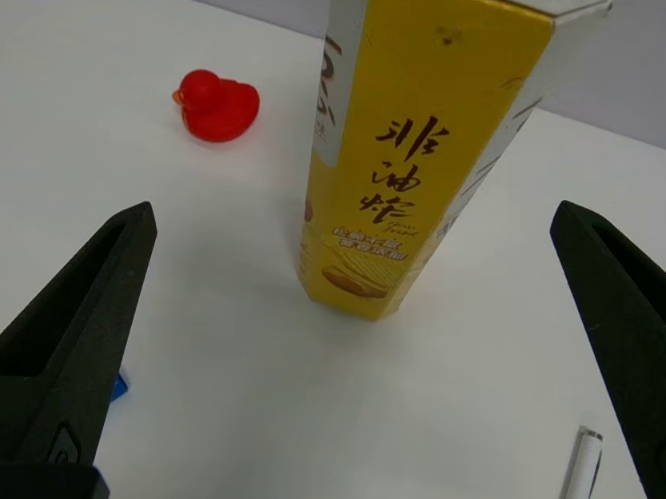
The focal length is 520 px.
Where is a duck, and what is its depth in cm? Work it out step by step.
Position in the image: (219, 109)
Opposite edges: (173, 93), (253, 122)
Size in the image = sqrt((253 - 173)^2 + (122 - 93)^2) = 85 px
Real size ≈ 5.3 cm
Depth = focal length * real size / size in the image = 520 * 5.3 / 85 = 32.4 cm
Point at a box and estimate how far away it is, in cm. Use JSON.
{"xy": [415, 109], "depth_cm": 13.6}
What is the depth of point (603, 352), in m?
0.096
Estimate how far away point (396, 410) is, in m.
0.271
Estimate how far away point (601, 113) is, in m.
0.353
